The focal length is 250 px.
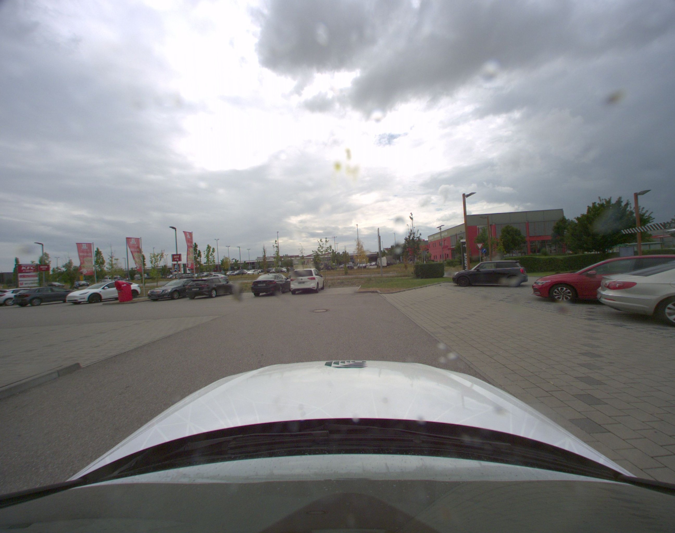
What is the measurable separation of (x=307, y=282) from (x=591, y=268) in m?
12.9

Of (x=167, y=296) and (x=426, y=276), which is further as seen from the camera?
(x=426, y=276)

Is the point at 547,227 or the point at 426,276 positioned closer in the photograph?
the point at 426,276

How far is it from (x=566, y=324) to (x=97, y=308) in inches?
882

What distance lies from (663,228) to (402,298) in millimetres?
17695

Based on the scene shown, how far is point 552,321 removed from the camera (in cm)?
601

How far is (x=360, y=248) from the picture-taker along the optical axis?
2110 inches

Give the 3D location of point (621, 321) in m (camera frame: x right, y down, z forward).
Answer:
(6.22, 1.25, 5.62)

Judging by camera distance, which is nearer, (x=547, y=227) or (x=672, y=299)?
(x=672, y=299)

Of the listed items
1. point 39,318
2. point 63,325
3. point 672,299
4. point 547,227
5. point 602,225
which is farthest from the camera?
point 547,227

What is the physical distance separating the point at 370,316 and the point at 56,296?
93.1 feet

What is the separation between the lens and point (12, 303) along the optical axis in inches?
865

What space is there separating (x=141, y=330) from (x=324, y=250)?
1835cm

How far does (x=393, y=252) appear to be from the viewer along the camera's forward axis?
7801 centimetres

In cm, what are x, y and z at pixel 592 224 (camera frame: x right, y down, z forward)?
(2357, -377, 2378)

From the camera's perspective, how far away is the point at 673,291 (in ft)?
16.8

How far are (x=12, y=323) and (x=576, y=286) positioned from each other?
21324mm

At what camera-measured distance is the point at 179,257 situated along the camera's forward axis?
2219cm

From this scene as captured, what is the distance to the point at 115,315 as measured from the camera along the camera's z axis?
428 inches

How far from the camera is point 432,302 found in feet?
31.7

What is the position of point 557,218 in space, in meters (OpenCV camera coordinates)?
(51.75, -10.98, 60.57)

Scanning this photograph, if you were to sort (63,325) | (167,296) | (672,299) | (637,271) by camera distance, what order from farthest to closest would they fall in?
(167,296), (63,325), (637,271), (672,299)

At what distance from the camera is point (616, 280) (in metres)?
5.77
